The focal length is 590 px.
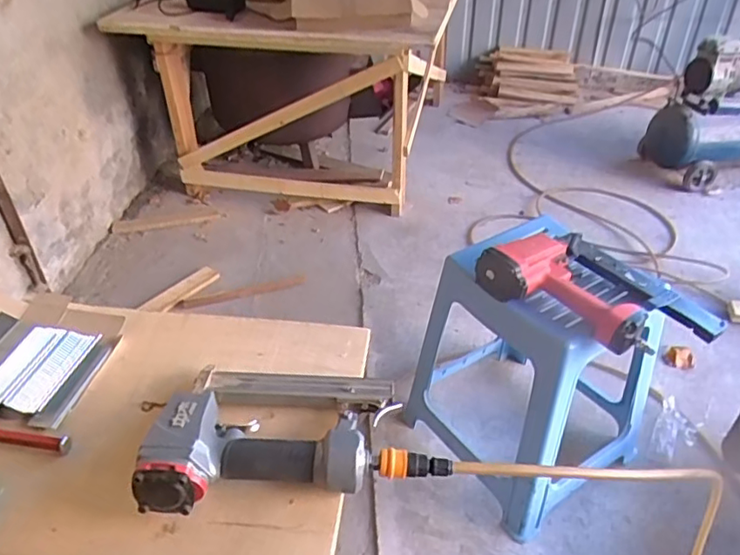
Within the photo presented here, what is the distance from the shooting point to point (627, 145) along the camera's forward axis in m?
1.909

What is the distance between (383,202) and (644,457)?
3.135ft

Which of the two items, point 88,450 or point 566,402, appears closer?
point 88,450

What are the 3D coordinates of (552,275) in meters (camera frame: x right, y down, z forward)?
(0.290, -0.003, 0.931)

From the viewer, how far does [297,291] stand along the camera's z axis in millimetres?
1570

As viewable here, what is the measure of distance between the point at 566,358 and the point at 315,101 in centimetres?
100.3

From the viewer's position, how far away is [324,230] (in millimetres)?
1760

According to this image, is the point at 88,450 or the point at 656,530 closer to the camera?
the point at 88,450

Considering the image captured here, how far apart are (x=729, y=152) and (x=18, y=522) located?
6.768ft

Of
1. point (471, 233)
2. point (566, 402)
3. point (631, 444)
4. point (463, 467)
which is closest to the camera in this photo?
point (463, 467)

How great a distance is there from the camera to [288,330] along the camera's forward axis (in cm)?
69.2

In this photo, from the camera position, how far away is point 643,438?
1212mm

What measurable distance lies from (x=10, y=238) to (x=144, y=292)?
1.188 ft

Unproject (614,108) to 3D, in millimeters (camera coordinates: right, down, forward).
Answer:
(843, -582, 2018)

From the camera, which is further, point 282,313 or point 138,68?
point 138,68

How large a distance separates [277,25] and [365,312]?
0.736m

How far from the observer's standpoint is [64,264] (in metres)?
1.606

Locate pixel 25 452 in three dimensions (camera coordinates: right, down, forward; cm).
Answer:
(-32.7, 16.6, 55.6)

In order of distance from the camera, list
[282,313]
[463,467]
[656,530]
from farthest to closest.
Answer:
[282,313], [656,530], [463,467]

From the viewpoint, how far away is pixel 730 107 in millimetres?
1796

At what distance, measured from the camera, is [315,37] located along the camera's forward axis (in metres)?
1.384

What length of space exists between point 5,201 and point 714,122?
195.7cm

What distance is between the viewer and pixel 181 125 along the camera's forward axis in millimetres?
1776
